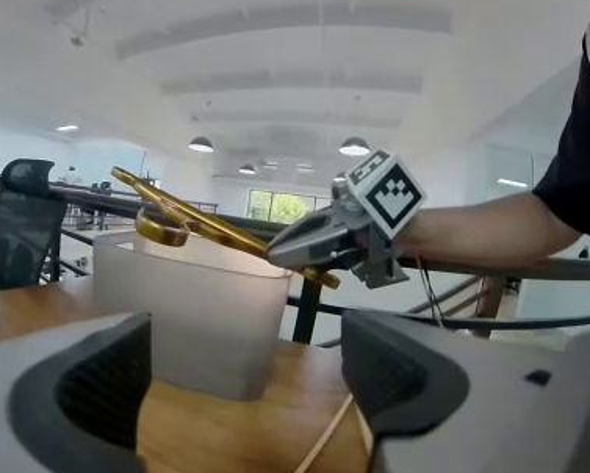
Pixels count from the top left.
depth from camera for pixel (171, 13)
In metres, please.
About 2.151 metres from the camera.
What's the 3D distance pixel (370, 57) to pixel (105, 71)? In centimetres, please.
roughly 468.3 centimetres
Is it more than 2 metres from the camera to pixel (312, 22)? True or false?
true
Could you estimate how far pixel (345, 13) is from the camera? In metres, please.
2.334 metres.
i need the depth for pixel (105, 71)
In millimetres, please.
It's 2733 millimetres away.
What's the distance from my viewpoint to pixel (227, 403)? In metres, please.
Estimated at 0.349 metres.
